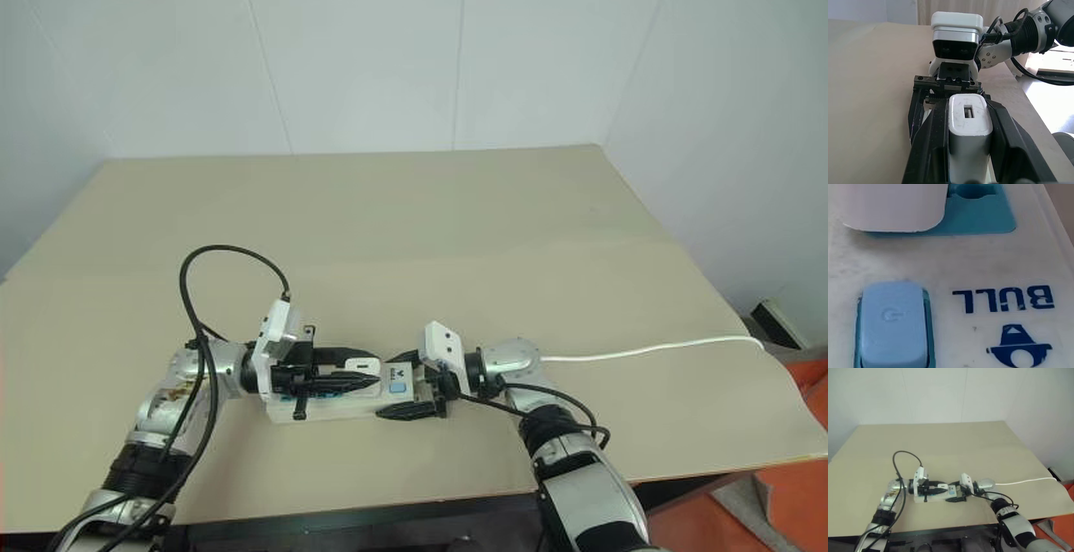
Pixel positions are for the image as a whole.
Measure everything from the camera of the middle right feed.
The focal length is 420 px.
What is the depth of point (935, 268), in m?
0.082
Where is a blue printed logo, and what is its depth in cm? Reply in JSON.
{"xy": [1012, 298], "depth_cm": 7.6}
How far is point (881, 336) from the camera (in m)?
0.068
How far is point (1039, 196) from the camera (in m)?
0.099
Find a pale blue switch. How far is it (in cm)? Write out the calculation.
Position in the image: (892, 330)
Opposite edges: (856, 331), (929, 331)
Span in the image = 929 - 856 = 73 px
Actual span ≈ 1.2 cm
Depth = focal length × actual span / span in the image = 420 × 1.2 / 73 = 6.9 cm
